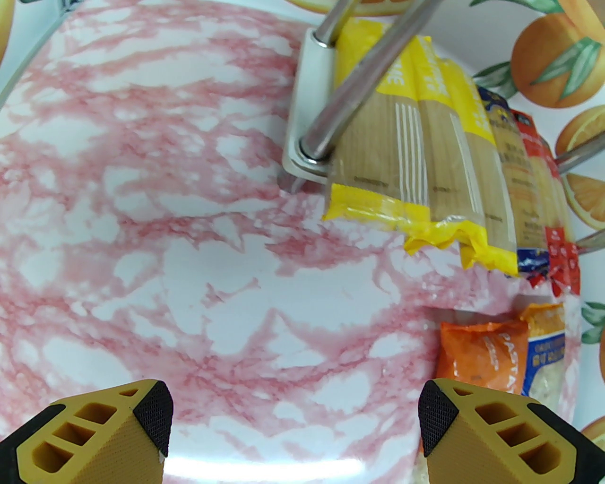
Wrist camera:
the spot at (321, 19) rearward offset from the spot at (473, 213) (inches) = 6.7
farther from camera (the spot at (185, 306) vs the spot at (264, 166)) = spot at (264, 166)
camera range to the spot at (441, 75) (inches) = 11.3
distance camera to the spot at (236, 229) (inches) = 10.9
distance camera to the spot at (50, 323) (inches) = 7.8
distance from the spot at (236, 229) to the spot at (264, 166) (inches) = 2.8
